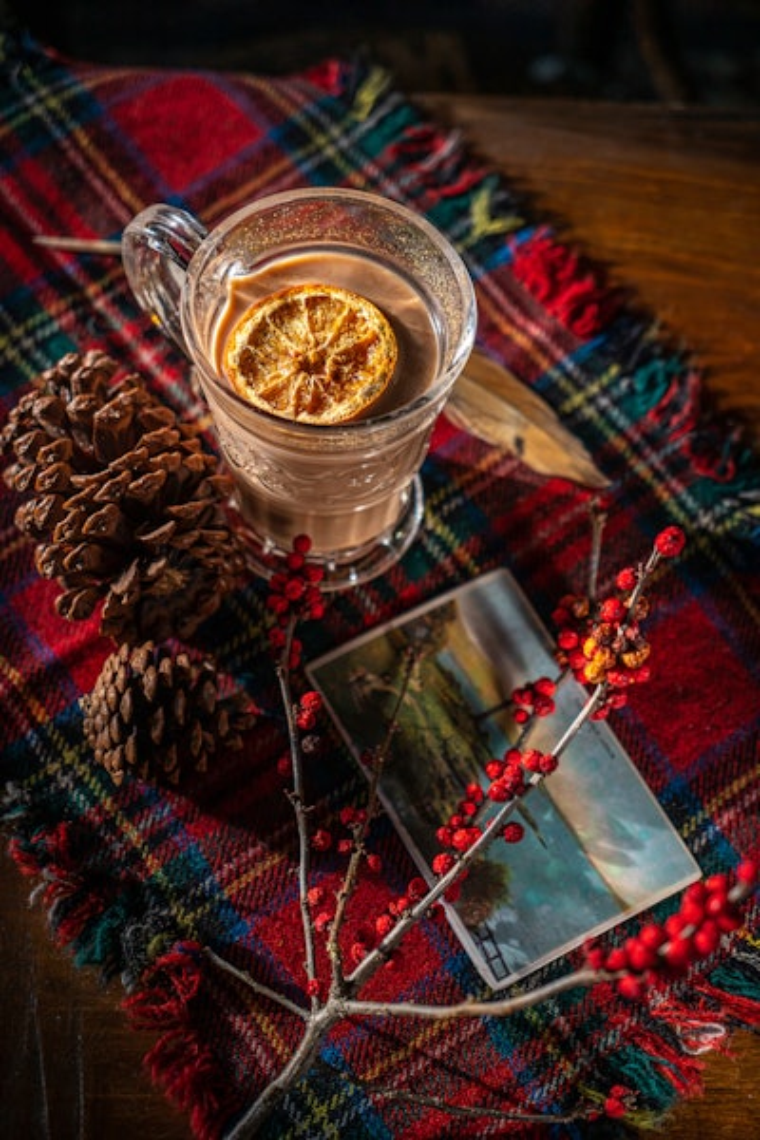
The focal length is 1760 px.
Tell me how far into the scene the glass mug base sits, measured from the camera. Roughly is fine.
651 millimeters

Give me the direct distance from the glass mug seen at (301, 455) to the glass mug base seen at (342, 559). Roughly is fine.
96 millimeters

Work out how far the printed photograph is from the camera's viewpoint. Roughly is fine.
625 millimeters

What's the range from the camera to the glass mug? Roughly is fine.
562 millimeters

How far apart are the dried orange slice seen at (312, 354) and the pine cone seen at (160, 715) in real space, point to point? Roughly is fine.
129 millimeters

